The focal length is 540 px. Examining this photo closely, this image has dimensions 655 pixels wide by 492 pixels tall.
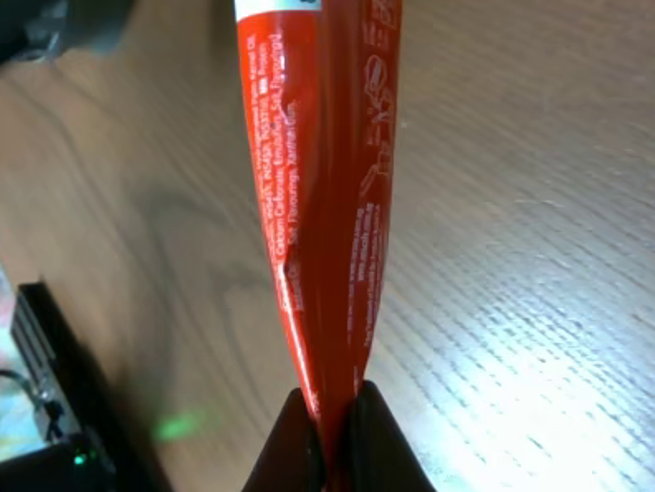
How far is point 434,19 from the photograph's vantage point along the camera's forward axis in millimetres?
207

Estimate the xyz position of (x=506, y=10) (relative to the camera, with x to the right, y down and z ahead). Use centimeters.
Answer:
(6.3, -8.3, 18.7)

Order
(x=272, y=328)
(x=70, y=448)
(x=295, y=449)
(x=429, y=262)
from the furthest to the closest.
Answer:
1. (x=70, y=448)
2. (x=272, y=328)
3. (x=429, y=262)
4. (x=295, y=449)

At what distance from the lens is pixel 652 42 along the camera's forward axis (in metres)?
0.158

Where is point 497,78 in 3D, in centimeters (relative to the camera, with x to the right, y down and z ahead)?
(6.1, -6.0, 19.1)

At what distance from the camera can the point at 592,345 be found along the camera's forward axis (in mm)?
175

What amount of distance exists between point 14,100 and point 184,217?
334mm

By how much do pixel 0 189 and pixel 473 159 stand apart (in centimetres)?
56.4

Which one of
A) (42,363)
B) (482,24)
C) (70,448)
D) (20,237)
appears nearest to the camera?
(482,24)

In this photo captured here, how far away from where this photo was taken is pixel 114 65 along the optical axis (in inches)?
15.21

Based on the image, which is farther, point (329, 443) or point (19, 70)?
point (19, 70)

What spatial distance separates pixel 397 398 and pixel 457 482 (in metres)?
0.039

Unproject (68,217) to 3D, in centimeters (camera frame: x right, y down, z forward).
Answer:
(-22.3, -2.4, 45.9)

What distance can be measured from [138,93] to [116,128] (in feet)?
0.127

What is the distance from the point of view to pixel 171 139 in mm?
340

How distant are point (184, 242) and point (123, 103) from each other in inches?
4.90

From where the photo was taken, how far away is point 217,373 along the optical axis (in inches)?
12.60

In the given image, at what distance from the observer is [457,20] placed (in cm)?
20.0

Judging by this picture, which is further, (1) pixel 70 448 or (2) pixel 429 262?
(1) pixel 70 448

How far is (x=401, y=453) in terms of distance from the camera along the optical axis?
0.070 meters

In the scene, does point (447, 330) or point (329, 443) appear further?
point (447, 330)

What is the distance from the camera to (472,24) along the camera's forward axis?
196 mm

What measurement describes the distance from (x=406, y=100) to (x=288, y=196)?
15.5cm
